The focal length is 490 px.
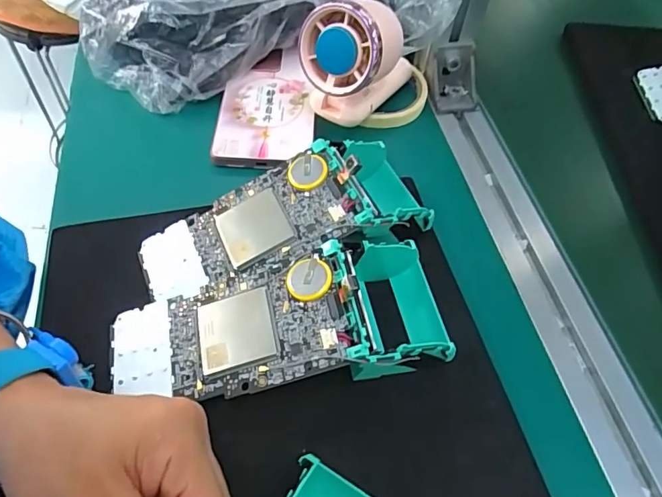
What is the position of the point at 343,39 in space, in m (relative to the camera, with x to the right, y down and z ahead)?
(0.008, -0.138, 0.321)

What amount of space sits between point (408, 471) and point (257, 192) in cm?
17.8

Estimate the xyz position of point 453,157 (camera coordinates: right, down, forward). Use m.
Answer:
(0.094, -0.070, 0.378)

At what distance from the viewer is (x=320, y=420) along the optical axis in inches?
9.68

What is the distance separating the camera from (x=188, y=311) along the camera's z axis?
0.267 metres

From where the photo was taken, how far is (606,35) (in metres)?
0.486

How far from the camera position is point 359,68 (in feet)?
1.081

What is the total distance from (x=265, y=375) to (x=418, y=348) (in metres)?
0.076

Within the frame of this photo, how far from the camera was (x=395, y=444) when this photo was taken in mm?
247

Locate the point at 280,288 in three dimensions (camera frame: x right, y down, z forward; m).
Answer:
(-0.027, 0.021, 0.260)

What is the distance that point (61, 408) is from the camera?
0.194 m

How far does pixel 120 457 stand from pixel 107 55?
34.7 centimetres

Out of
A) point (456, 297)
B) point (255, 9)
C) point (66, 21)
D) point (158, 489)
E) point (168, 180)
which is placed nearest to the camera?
point (158, 489)

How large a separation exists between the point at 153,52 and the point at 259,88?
0.283 ft

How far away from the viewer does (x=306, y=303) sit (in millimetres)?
253

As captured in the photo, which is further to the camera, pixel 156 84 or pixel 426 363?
pixel 156 84

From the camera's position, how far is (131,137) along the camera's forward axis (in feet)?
1.352

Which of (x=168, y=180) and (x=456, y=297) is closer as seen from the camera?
(x=456, y=297)

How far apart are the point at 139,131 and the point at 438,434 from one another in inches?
13.04

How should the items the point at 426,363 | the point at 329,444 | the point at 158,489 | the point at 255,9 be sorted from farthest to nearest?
the point at 255,9
the point at 426,363
the point at 329,444
the point at 158,489

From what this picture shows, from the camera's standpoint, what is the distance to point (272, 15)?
38.6 cm

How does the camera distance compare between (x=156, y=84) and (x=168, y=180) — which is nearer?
(x=156, y=84)

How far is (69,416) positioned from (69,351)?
0.050 metres
